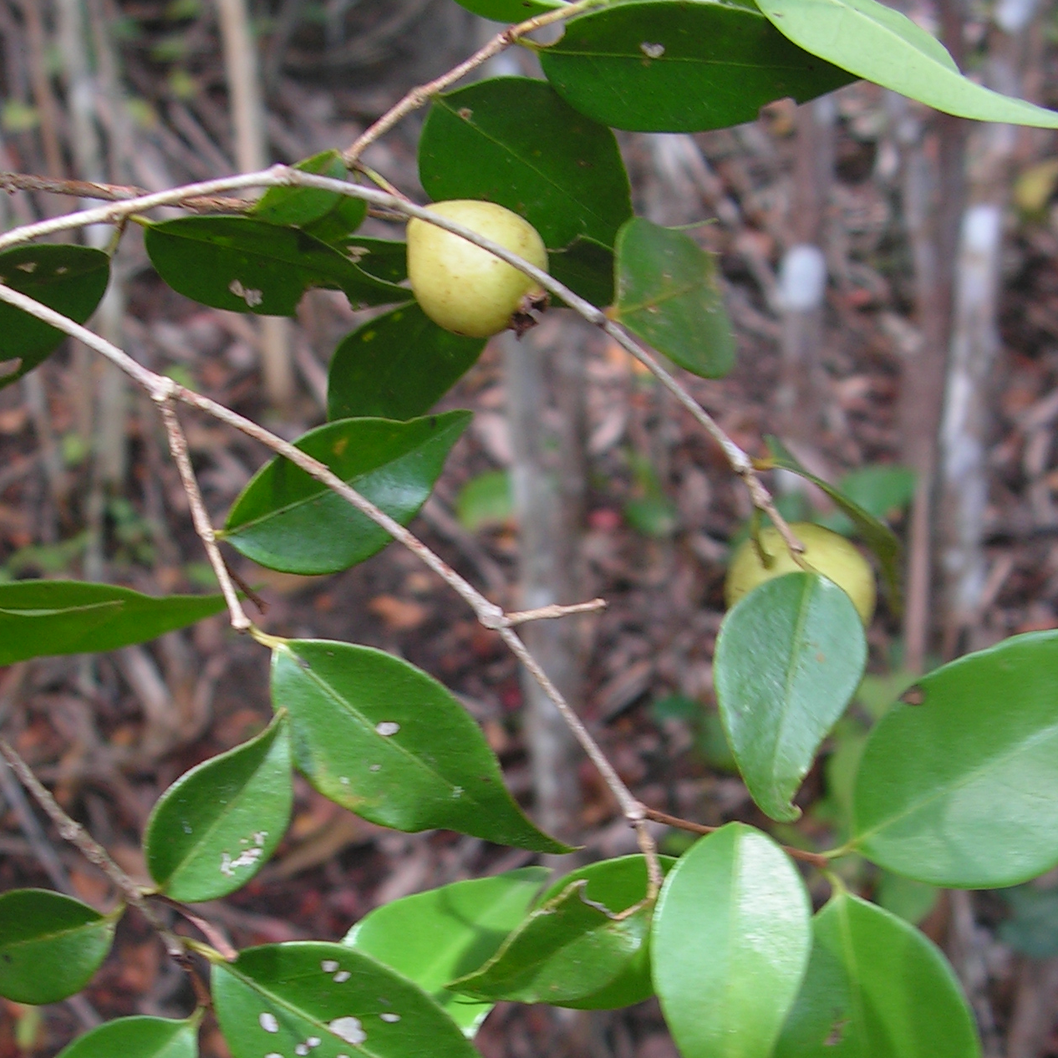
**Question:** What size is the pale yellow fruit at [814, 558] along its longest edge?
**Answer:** 1.9 centimetres

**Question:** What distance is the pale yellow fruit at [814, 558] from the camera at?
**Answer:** 21.8 centimetres

